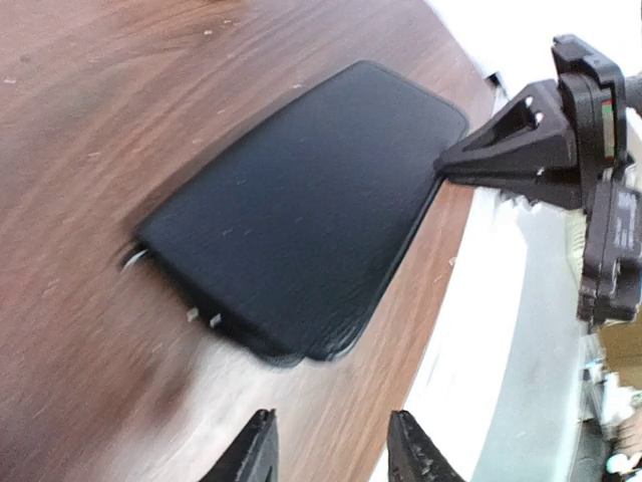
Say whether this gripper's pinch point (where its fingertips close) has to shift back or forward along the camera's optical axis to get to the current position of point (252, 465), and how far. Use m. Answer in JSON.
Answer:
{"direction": "back", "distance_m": 0.029}

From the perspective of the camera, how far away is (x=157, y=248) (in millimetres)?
126

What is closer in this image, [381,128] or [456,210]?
[381,128]

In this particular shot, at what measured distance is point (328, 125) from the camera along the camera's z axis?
0.598 feet

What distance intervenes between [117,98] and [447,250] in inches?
10.96

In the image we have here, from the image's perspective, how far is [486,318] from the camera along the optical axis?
31.3 cm

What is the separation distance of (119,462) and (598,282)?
0.201m

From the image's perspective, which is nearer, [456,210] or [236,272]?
[236,272]

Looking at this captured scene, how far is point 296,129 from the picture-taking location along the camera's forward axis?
17.5 cm

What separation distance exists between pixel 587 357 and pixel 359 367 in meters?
0.719

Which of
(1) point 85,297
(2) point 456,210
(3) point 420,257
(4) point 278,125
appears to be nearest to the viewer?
(1) point 85,297

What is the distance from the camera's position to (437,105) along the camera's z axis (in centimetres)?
22.2

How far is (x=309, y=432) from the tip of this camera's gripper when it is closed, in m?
0.096

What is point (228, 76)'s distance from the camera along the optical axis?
0.622 feet

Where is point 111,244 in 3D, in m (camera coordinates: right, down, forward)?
(-0.100, -0.003, 0.133)

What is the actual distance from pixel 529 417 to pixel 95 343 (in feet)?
1.537

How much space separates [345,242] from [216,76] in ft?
0.448

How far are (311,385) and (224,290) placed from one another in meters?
0.090

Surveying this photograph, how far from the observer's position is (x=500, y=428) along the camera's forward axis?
30.1cm

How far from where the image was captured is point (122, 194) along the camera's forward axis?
5.52 inches

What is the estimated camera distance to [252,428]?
7.8 cm

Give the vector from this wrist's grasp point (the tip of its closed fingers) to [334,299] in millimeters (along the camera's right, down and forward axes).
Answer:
(1, -34, 38)

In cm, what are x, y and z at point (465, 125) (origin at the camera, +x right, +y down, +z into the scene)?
(9.8, -9.0, 21.8)

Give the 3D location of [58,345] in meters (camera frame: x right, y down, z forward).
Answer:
(-0.116, 0.041, 0.109)

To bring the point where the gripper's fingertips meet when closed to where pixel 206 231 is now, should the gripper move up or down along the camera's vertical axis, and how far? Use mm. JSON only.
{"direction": "up", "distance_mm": 61}

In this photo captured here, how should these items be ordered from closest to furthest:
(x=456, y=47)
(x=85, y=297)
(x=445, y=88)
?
(x=85, y=297)
(x=445, y=88)
(x=456, y=47)

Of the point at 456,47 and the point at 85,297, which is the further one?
the point at 456,47
